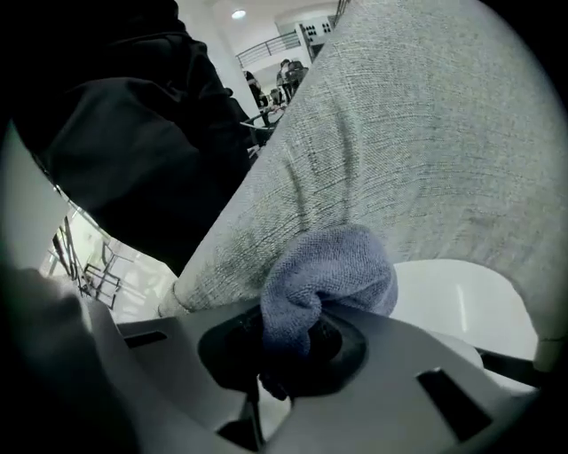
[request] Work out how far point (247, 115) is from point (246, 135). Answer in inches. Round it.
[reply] 15 inches.
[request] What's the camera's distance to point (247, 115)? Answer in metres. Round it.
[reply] 1.44 metres.
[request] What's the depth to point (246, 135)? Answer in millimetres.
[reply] 1396 millimetres.
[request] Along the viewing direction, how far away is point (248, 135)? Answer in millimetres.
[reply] 1385 millimetres.
